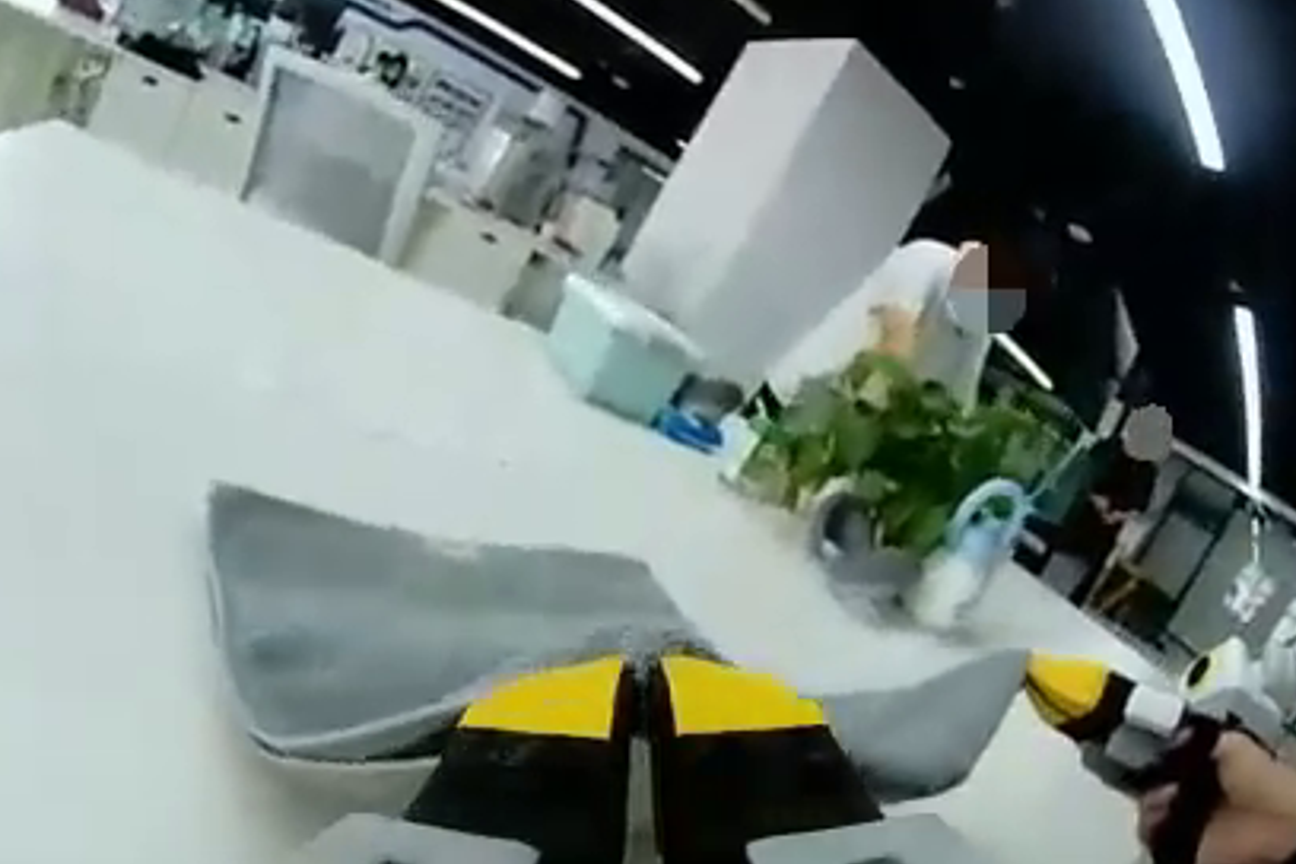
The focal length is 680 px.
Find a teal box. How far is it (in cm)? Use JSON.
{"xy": [621, 347], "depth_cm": 94.7}
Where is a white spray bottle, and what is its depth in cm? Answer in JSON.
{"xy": [964, 551], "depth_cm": 76.3}
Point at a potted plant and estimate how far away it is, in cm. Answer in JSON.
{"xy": [900, 446], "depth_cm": 81.0}
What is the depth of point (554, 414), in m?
0.815
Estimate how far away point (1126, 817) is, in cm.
43.4
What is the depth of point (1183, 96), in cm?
184.0
